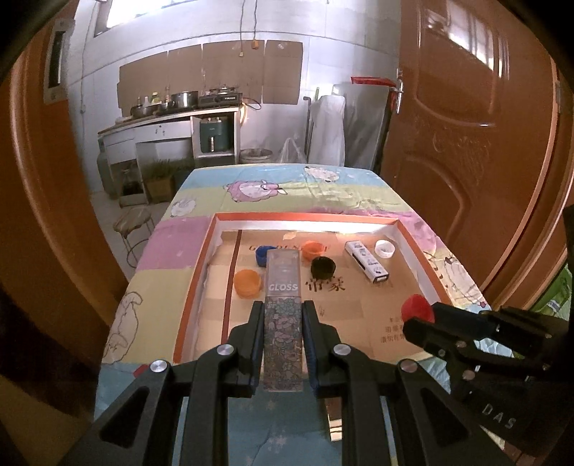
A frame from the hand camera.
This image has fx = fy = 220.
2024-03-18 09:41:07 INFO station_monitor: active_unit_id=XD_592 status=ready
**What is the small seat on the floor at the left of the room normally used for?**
The stool is normally used for sitting on.

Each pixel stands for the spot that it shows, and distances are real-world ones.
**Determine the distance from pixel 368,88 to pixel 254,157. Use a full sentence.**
A straight line from pixel 368,88 to pixel 254,157 would be 41.9 inches long.

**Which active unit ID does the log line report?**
The log line reports the active unit ID as XD_592.

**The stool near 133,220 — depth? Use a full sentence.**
The stool near 133,220 has a depth from the camera of 39.2 inches.

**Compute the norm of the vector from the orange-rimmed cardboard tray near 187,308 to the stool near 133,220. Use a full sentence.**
The 3D distance between the orange-rimmed cardboard tray near 187,308 and the stool near 133,220 comes to 43.4 inches.

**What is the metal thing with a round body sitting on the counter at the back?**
It is a cooking pot.

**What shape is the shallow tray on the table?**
Rectangular

